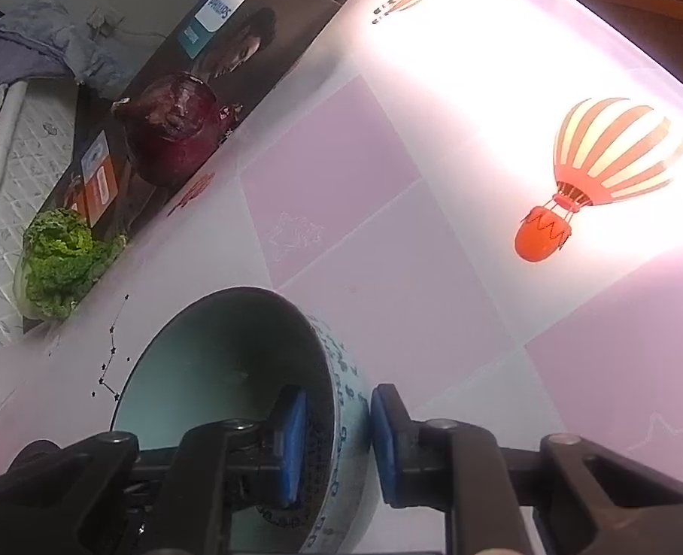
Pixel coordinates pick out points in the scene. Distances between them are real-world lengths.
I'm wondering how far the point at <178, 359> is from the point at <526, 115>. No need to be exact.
Approximately 18 centimeters.
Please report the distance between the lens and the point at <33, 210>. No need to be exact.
It's 99 centimeters away.
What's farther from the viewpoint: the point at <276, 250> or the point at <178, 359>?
The point at <276, 250>, I'd say.
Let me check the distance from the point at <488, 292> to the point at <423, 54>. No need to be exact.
About 15 centimeters.
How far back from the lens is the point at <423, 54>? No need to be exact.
It's about 29 centimeters away.
